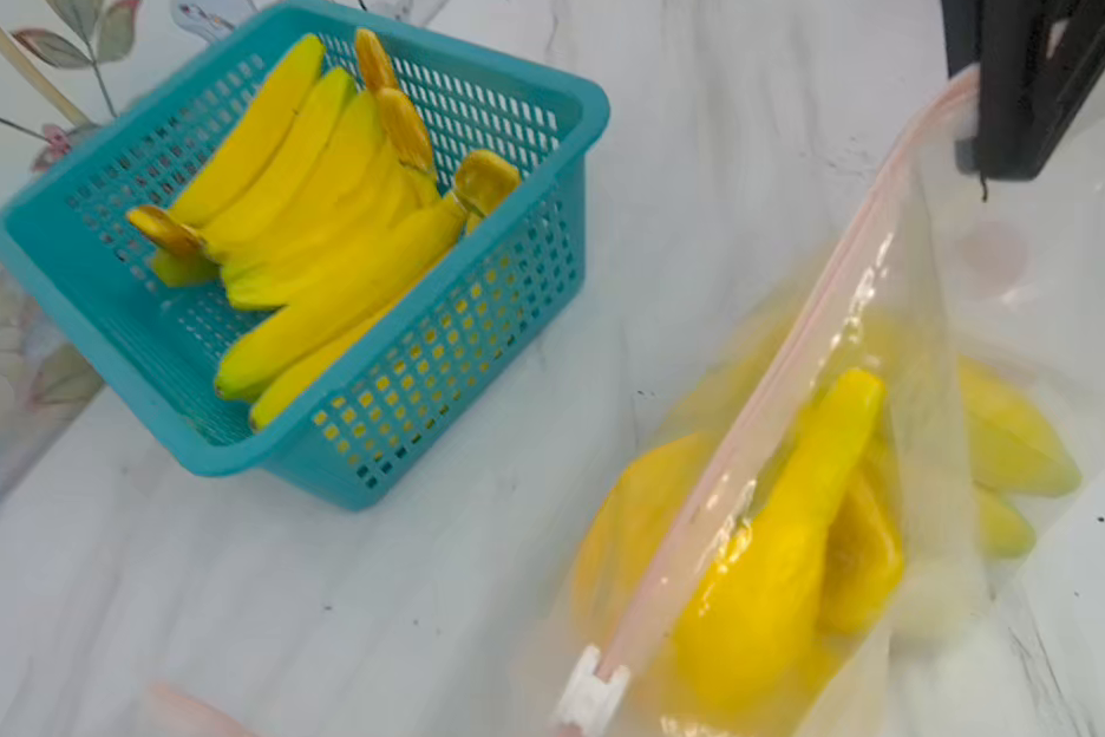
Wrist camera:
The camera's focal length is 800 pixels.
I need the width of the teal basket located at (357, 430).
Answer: 26.1 centimeters
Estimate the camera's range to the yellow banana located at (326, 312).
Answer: 41.8 centimeters
